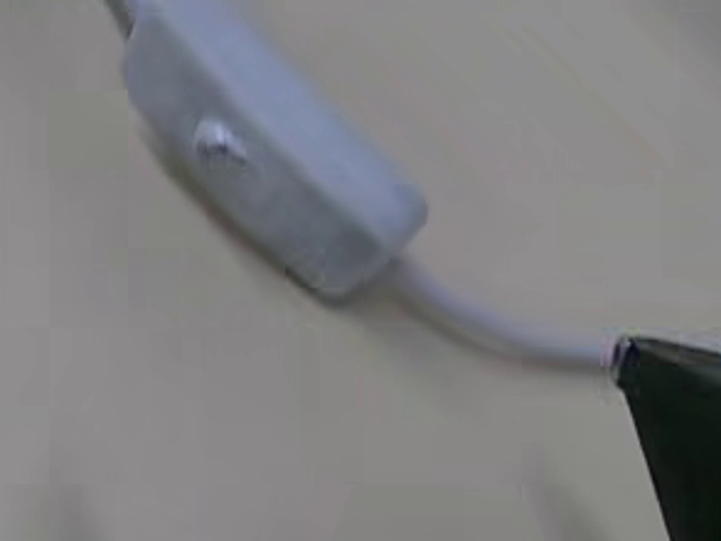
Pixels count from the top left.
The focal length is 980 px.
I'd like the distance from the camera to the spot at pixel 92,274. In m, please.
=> roughly 0.171 m
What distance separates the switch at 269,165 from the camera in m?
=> roughly 0.163 m
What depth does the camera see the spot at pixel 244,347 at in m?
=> roughly 0.170 m
